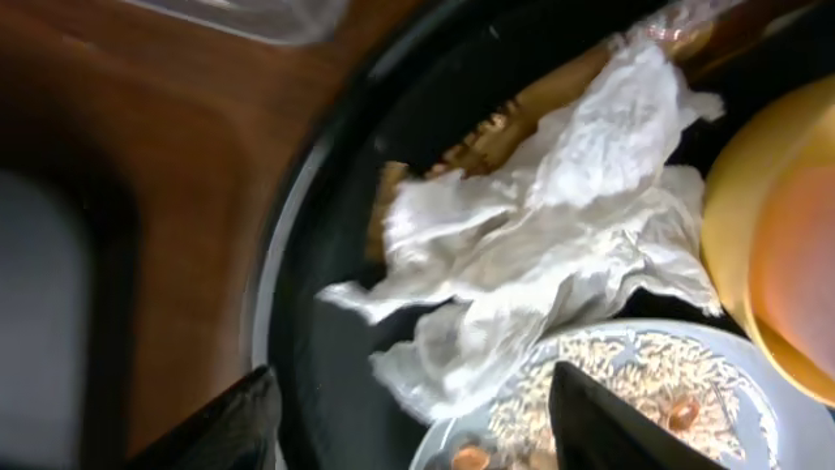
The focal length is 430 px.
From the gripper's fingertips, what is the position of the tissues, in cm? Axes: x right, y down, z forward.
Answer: [4.2, -3.0, 3.9]
